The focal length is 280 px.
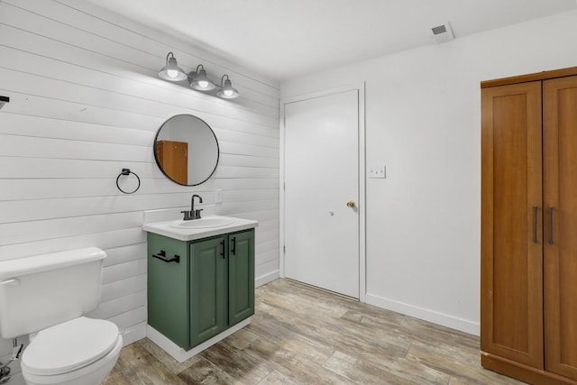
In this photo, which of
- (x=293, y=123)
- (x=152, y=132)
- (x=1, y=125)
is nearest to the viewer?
(x=1, y=125)

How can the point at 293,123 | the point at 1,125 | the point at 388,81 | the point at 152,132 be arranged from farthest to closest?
1. the point at 293,123
2. the point at 388,81
3. the point at 152,132
4. the point at 1,125

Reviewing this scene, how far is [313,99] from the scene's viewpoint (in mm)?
3160

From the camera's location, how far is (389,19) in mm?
2090

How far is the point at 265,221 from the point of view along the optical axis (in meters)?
3.32

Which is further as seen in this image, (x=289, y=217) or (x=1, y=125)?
(x=289, y=217)

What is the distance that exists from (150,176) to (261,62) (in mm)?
1626

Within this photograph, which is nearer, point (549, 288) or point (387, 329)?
point (549, 288)

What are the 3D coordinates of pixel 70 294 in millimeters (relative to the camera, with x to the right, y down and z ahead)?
(-1298, 607, 1644)

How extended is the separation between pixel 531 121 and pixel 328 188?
1778 millimetres

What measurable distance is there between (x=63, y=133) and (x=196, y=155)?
975 millimetres

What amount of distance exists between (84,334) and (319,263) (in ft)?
7.34

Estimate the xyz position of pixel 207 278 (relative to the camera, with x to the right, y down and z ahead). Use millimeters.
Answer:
(-586, 622, 2004)

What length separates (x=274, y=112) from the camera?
3.41 m

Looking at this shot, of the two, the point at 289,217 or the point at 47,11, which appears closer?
the point at 47,11

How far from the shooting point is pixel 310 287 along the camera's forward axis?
10.6 ft

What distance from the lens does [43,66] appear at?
171 cm

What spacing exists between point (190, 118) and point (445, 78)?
226cm

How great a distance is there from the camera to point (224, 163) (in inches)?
110

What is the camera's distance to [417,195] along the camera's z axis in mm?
2527

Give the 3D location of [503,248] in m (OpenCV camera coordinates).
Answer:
(1.38, 0.36, 1.77)

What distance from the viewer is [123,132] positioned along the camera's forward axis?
207 centimetres

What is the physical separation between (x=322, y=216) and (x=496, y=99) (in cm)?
188
